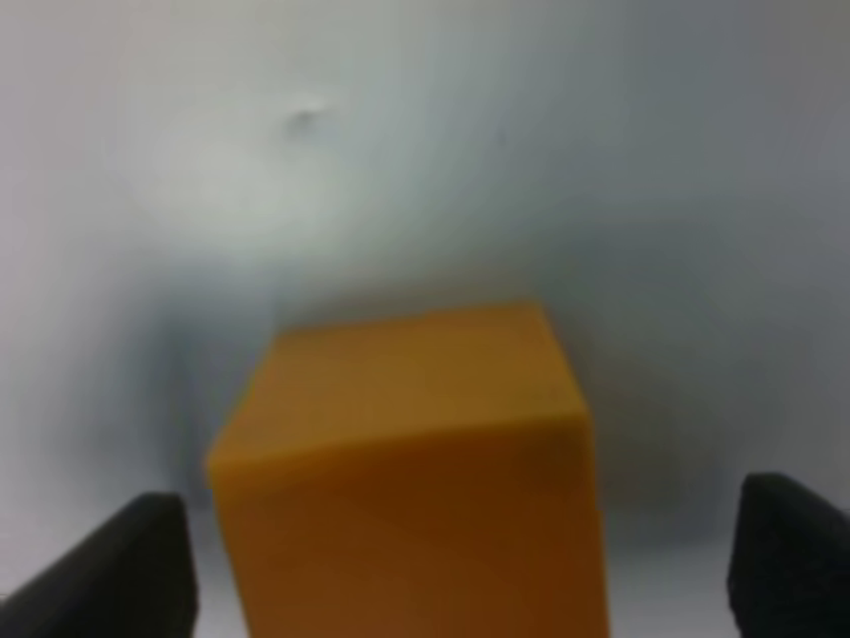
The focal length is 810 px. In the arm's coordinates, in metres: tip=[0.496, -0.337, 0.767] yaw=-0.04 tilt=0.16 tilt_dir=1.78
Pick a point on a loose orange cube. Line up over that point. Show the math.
Loose orange cube: pixel (413, 465)
Where the gripper would land: (444, 521)
Gap right in the image ≈ -0.005 m
Gap up in the image ≈ 0.021 m
Image right, in the arm's axes = (cos(yaw), sin(yaw)) = (cos(-0.04), sin(-0.04)) = (0.999, -0.040)
Image up, in the arm's axes = (-sin(yaw), cos(yaw)) = (0.040, 0.999)
Move = gap right × image right + gap up × image up = -0.005 × (0.999, -0.040) + 0.021 × (0.040, 0.999) = (-0.004, 0.021) m
Target = tip + move = (0.496, -0.337) + (-0.004, 0.021) = (0.492, -0.316) m
Length of the move = √((-0.004)² + 0.021²) = 0.021 m
Lined up before the move (within 0.02 m)? 0.021 ≥ 0.02, so no
